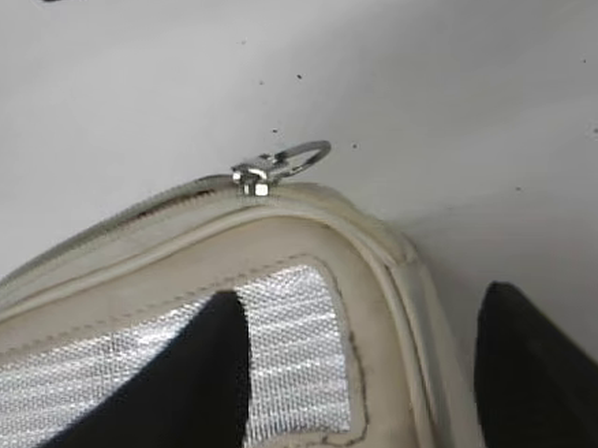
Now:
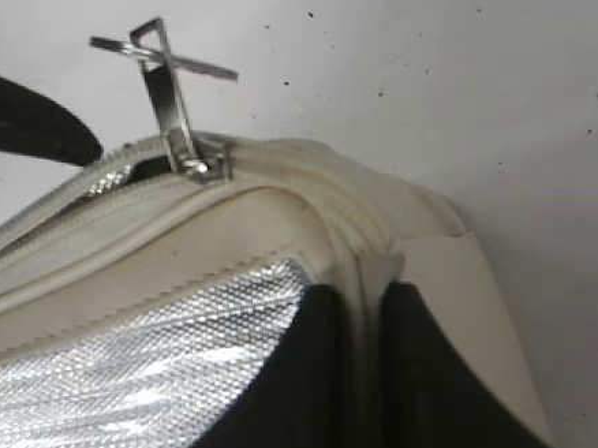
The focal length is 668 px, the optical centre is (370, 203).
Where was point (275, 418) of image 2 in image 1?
on the gripper
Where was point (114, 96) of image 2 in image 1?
[116, 131]
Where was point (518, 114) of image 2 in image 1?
[463, 168]
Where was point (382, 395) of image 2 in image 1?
on the gripper
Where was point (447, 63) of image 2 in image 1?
[408, 124]
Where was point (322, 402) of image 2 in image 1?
on the gripper
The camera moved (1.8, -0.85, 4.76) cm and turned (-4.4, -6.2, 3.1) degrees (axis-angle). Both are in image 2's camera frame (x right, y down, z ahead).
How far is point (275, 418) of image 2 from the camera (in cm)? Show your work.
In image 1: it moves with the camera, so can't triangulate
Depth ≈ 7.8 cm
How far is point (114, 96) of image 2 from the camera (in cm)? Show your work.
In image 1: (116, 131)
Lens distortion: small
Without the rotation = (116, 131) rotated by (4.4, 6.2, -3.1) degrees = (189, 94)
Parallax in x = 189 − 114 = 75 px
Pixels from centre = 189 − 370 = -181 px
Depth = (focal length × move right − pixels from centre × move ahead) / parallax = (668 × 1.8 − (-181) × 4.76) / 75 = (1202.4 − (-861.56)) / 75 = 2063.96 / 75 = 27.5 cm
